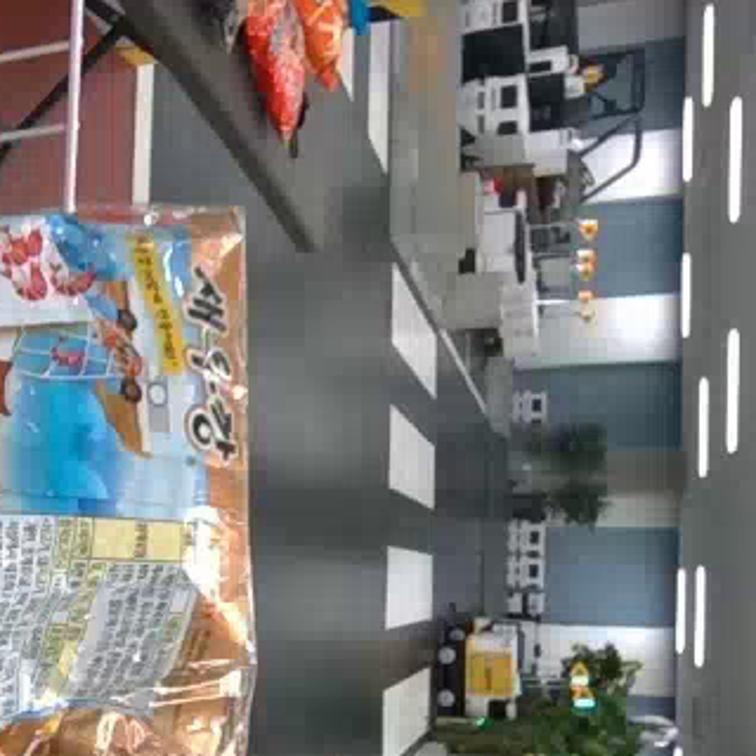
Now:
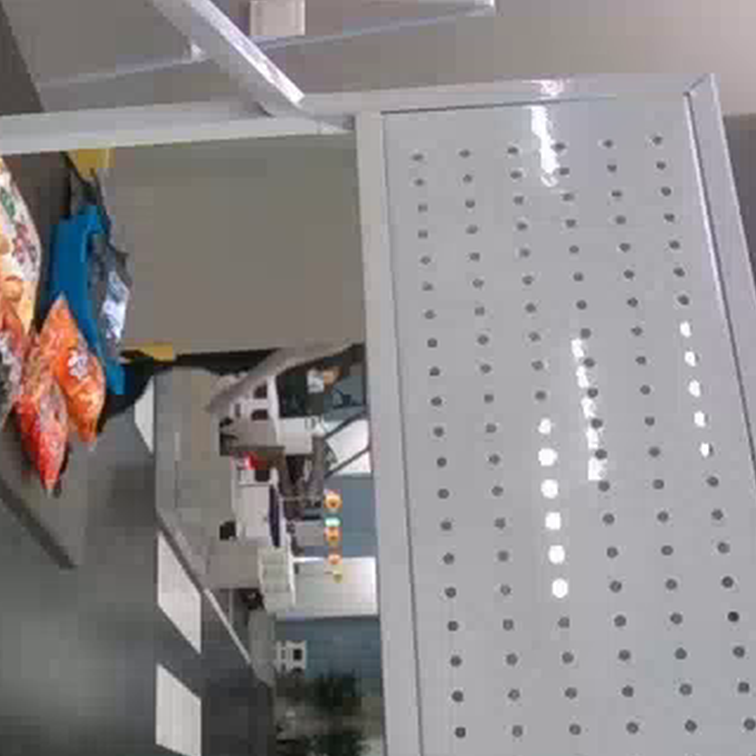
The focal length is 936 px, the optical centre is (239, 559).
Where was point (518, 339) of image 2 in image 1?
out of view
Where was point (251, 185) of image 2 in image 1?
out of view
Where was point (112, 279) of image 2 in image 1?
out of view
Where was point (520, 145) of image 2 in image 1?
out of view
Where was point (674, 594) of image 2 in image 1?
out of view
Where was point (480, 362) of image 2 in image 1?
out of view
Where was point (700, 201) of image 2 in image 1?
out of view
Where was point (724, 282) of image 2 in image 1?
out of view
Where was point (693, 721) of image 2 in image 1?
out of view
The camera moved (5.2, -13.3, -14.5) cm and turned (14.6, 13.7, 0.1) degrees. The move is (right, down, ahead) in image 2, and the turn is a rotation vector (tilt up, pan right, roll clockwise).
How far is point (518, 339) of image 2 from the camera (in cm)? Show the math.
In image 1: out of view, so can't triangulate
Estimated depth: about 46.2 cm
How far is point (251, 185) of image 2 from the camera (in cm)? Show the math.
In image 1: out of view, so can't triangulate
Estimated depth: about 203.1 cm
